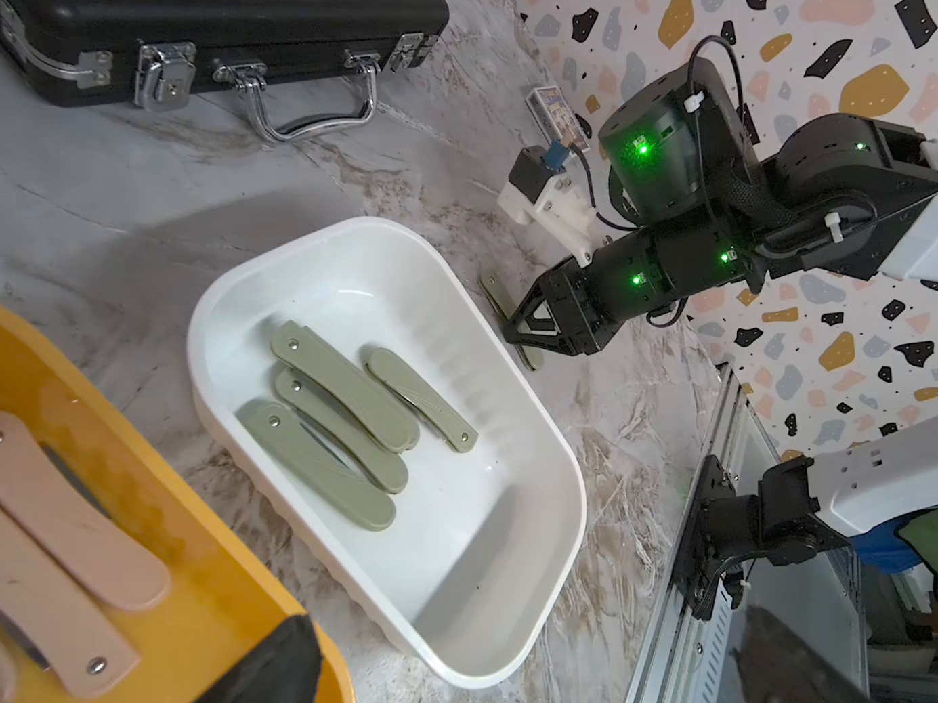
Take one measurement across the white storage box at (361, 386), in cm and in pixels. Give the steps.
True span: about 24.4 cm
Edge pixels: (253, 259), (549, 609)
Apparent span = sqrt((549 - 253)^2 + (609 - 259)^2) = 458 px
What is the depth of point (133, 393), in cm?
22.3
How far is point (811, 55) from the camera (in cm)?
54.7
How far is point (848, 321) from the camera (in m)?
0.67
